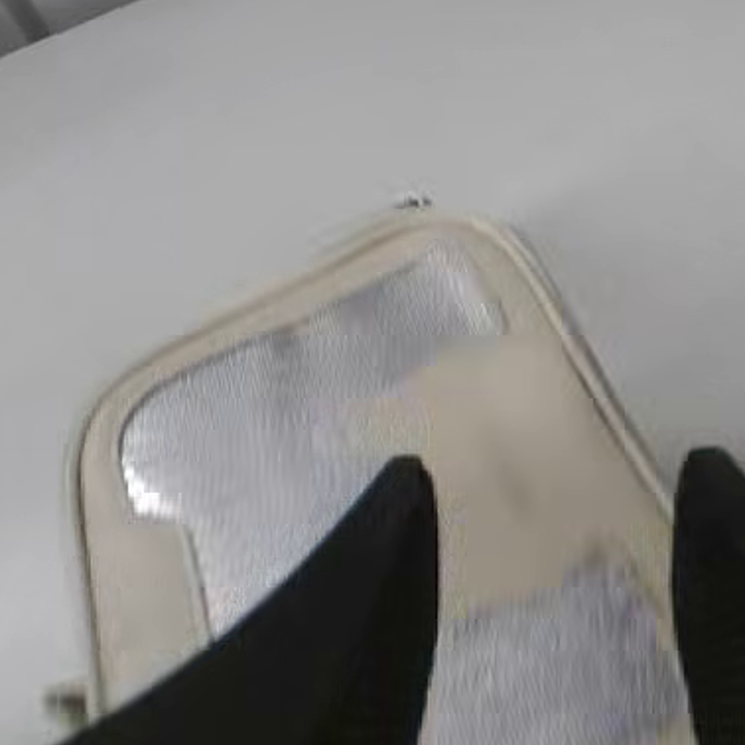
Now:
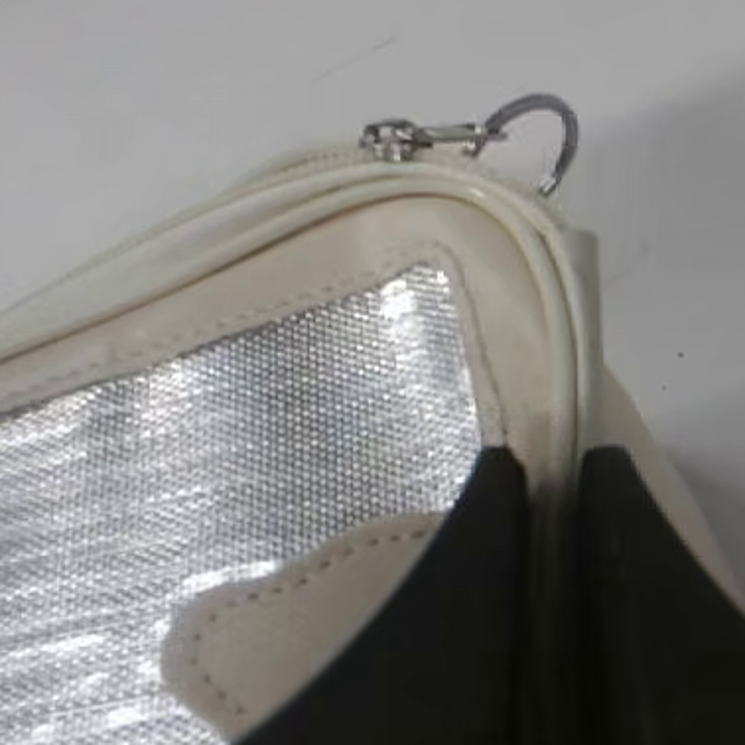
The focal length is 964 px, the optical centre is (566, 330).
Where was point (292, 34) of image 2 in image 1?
[149, 233]
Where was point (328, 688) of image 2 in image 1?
on the gripper
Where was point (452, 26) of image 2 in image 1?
[272, 217]
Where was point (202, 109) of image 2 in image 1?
[86, 289]
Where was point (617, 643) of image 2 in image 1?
on the gripper
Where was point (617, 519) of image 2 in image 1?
on the gripper
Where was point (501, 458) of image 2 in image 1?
on the gripper
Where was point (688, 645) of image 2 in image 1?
on the gripper
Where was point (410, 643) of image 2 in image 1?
on the gripper
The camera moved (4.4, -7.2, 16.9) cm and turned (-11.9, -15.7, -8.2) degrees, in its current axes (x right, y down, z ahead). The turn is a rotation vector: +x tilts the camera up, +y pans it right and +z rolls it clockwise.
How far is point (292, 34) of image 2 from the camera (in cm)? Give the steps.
Match in image 1: (149, 233)
Lens distortion: small
Corrected for the turn = (149, 233) rotated by (11.9, 15.7, 8.2) degrees = (455, -1)
Disparity in x = 455 - 292 = 163 px
Pixels from centre = 455 - 566 = -111 px
Depth = (focal length * move right - pixels from centre * move ahead) / disparity = (964 * 4.4 - (-111) * 16.9) / 163 = (4241.6 - (-1875.9)) / 163 = 6117.5 / 163 = 37.5 cm
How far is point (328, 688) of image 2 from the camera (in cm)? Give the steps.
Match in image 1: it moves with the camera, so can't triangulate
Estimated depth ~ 7.2 cm
